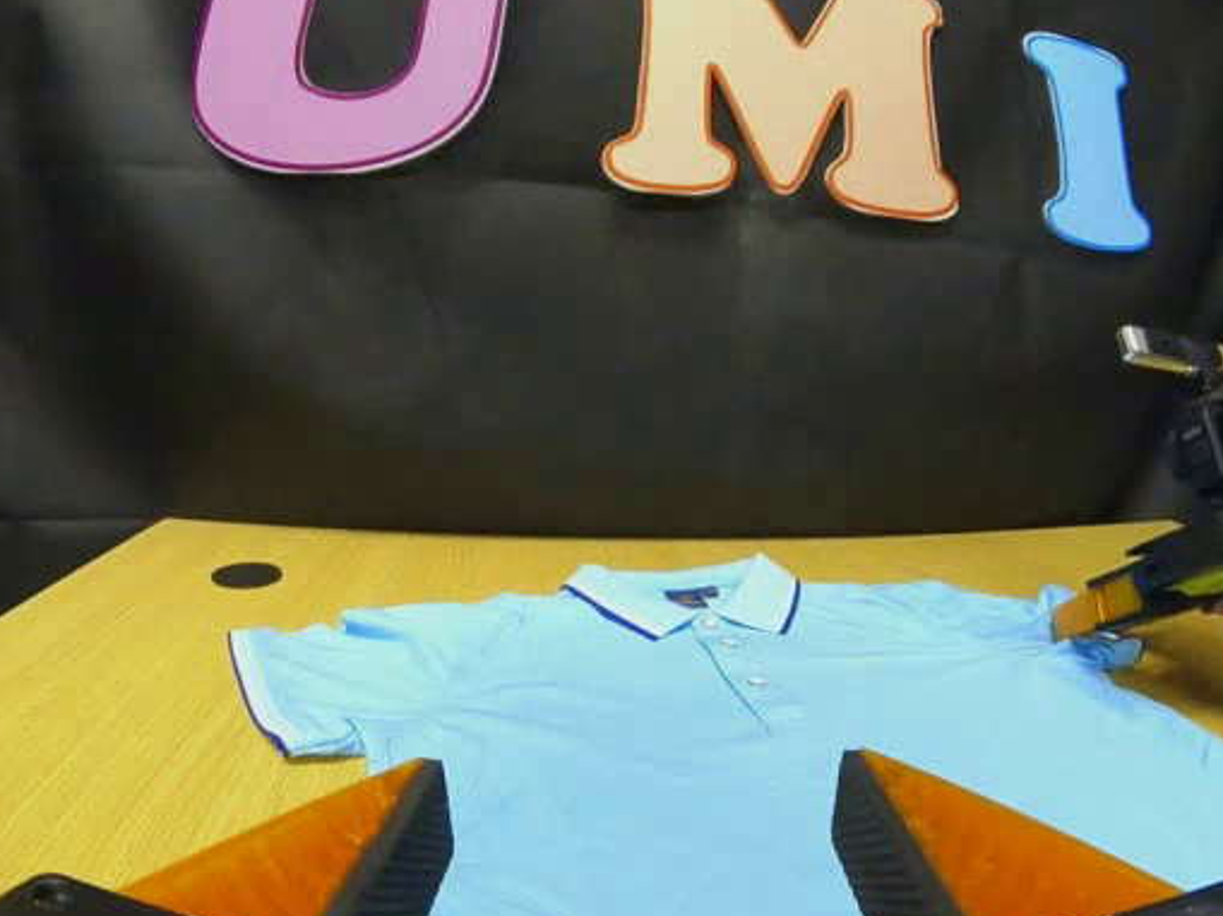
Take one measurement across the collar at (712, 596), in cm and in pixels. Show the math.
True size: about 14.4 cm
Endpoints: (590, 602), (799, 593)
Size in the image = sqrt((799 - 590)^2 + (602 - 593)^2) = 209 px
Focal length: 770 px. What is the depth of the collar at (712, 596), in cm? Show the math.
Depth = focal length * true size / size in the image = 770 * 14.4 / 209 = 53.1 cm
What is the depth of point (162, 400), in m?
0.57
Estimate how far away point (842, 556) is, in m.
0.65
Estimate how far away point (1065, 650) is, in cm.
42.6
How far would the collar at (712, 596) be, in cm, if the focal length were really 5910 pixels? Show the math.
Depth = focal length * true size / size in the image = 5910 * 14.4 / 209 = 407.2 cm
